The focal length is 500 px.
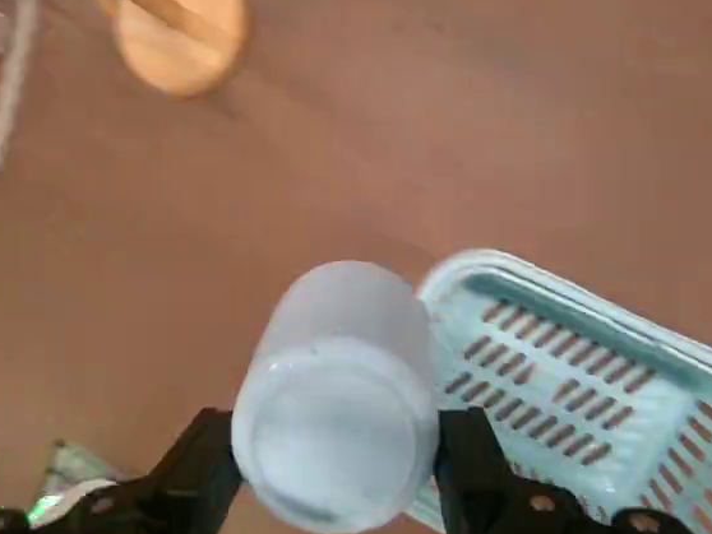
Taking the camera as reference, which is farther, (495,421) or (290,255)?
(290,255)

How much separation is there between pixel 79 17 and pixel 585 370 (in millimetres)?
666

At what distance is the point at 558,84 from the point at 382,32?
0.580 feet

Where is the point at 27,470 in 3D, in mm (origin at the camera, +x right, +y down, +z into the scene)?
(-421, 262, 645)

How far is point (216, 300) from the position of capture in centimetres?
55.5

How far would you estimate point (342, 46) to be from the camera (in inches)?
19.50

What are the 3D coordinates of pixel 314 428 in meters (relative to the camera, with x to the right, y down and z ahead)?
(-0.010, 0.038, 0.117)

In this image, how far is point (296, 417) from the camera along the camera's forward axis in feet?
0.38

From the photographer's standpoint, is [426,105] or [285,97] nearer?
[426,105]

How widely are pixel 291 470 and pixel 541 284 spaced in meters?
0.25

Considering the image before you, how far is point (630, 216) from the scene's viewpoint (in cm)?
44.0

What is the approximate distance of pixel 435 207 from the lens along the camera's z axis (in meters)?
0.48

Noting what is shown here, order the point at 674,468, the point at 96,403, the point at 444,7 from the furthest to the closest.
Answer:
the point at 96,403
the point at 444,7
the point at 674,468

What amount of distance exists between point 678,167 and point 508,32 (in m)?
0.20

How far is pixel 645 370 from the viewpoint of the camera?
0.45 meters

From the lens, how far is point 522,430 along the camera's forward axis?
0.48 meters

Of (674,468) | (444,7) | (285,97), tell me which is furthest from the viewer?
(285,97)

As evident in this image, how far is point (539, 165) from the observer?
457 mm

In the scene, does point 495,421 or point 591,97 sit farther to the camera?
point 495,421

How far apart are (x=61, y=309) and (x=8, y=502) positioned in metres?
0.28

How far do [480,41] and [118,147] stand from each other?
1.351 ft

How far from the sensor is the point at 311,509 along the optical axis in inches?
4.81

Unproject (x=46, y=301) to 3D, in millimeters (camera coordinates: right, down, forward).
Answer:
(-379, 42, 615)
